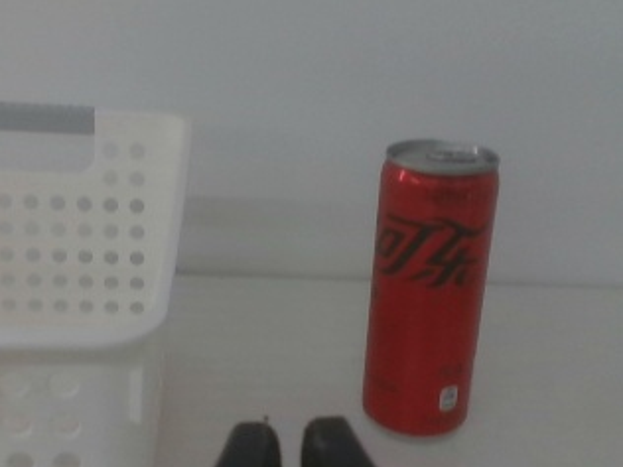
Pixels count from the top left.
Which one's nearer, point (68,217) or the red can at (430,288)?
red can at (430,288)
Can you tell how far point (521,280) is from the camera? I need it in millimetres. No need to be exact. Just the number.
673
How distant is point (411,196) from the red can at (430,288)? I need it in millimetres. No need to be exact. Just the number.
46
